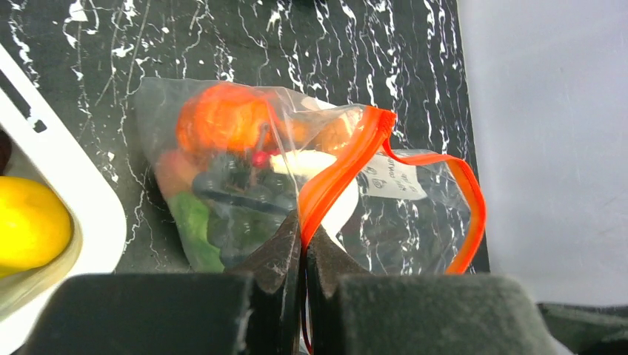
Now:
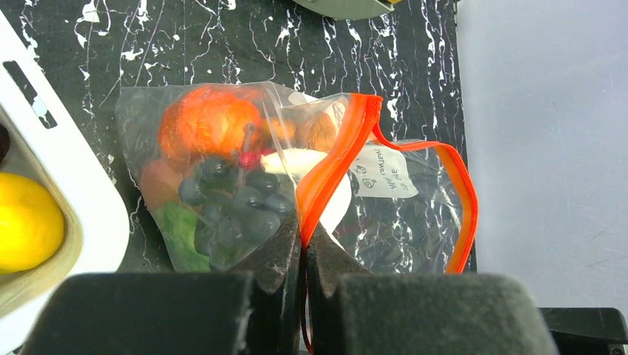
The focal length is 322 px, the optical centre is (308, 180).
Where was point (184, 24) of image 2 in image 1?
[171, 15]
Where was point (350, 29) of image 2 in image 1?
[343, 6]
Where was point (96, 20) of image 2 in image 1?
[84, 19]
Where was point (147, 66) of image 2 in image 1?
[139, 61]
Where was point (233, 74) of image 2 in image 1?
[226, 62]
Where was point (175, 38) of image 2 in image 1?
[164, 30]
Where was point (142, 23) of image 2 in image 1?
[130, 18]
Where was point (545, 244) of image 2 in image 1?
[555, 214]
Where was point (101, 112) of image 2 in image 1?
[97, 111]
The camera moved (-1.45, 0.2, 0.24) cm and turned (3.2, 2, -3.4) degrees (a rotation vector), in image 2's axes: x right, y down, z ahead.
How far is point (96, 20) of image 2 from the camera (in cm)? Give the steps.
Same point in image 1: (84, 19)
Lens distortion: small
With the camera's turn undone = (84, 19) rotated by (-3.2, -2, 3.4) degrees = (83, 24)
Parallax in x = 83 - 96 = -13 px
Pixels from centre = 83 - 308 = -225 px
Depth = (focal length × move right - pixels from centre × move ahead) / parallax = (322 × (-1.45) - (-225) × 0.24) / (-13) = (-466.9 - (-54)) / (-13) = -412.9 / (-13) = 31.8 cm
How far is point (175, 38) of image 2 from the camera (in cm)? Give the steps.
Same point in image 1: (164, 30)
Lens distortion: small
With the camera's turn undone = (164, 30) rotated by (-3.2, -2, 3.4) degrees = (163, 41)
Parallax in x = 163 - 175 = -12 px
Pixels from centre = 163 - 308 = -145 px
Depth = (focal length × move right - pixels from centre × move ahead) / parallax = (322 × (-1.45) - (-145) × 0.24) / (-12) = (-466.9 - (-34.8)) / (-12) = -432.1 / (-12) = 36.0 cm
